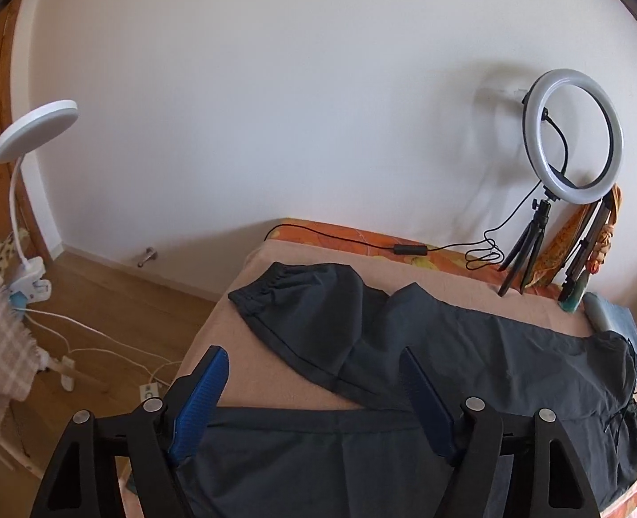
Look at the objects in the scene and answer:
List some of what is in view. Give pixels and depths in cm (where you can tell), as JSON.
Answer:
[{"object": "peach-covered bed", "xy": [253, 371], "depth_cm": 30.5}, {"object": "white clip lamp", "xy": [35, 127]}]

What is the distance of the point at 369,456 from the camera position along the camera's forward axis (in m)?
0.226

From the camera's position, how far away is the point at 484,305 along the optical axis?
0.430m

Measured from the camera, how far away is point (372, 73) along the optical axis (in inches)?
15.85

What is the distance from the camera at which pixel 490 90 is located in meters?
0.356

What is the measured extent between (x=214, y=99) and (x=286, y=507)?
0.686 m

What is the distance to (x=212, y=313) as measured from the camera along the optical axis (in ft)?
1.234

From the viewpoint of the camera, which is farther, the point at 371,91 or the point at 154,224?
the point at 154,224

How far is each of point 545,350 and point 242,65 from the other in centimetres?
79.0

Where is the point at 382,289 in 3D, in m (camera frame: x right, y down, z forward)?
(0.107, 0.050, 0.441)

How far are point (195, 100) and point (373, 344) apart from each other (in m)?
0.601

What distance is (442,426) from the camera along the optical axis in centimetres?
6.4

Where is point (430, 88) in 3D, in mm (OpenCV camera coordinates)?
(201, -313, 393)

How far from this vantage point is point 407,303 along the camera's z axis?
1.300 ft

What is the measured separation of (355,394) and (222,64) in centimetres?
63.2

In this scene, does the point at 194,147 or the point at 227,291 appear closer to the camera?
the point at 227,291

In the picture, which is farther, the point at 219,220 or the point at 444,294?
the point at 219,220

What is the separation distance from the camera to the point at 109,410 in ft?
1.557
